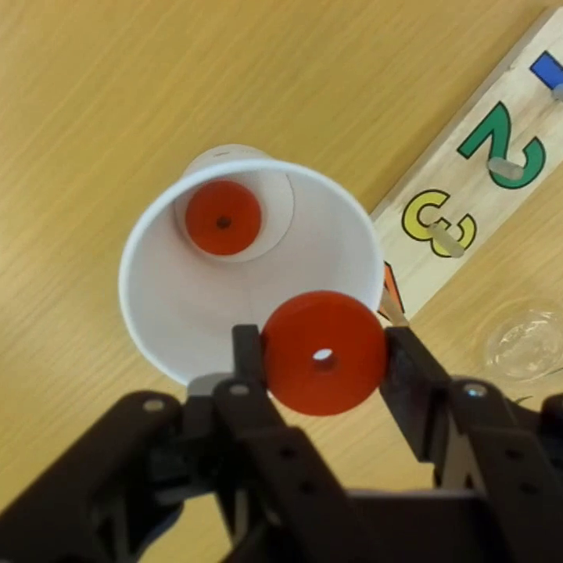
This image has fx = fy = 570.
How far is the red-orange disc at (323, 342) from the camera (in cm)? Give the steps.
Physical size ≈ 3.5 cm
Edge pixels: (318, 291), (331, 414)
Size in pixels = √((331 - 318)² + (414 - 291)²) = 124 px
Depth = focal length · physical size / size in pixels = 570 · 3.5 / 124 = 16.1 cm
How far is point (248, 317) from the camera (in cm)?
25.4
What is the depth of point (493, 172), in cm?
28.0
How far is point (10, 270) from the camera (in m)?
0.307
